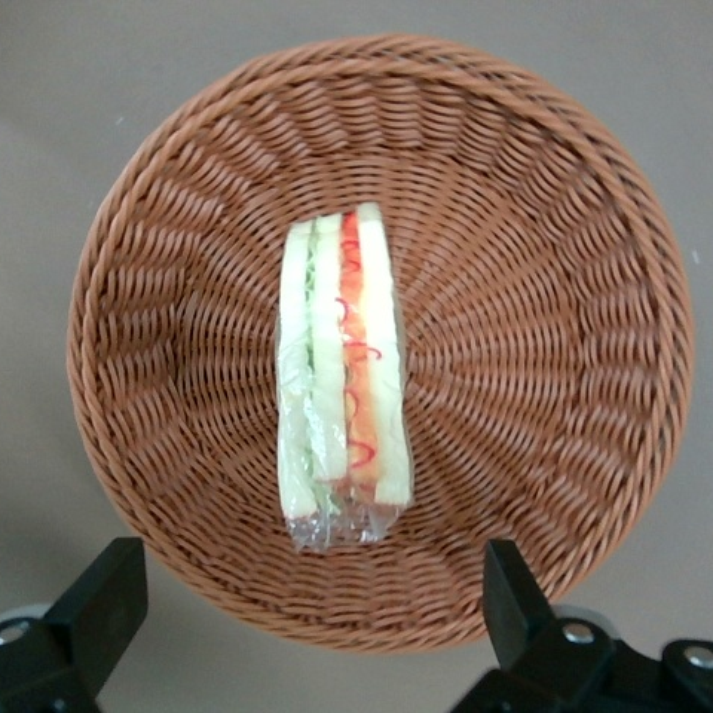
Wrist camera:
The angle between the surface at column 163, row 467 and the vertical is 32 degrees.
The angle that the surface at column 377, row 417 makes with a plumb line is 46 degrees.
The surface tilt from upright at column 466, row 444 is 87 degrees.
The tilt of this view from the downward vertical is 9 degrees.
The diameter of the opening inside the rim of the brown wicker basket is 10.8 inches.
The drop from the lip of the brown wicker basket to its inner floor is 1.7 inches.
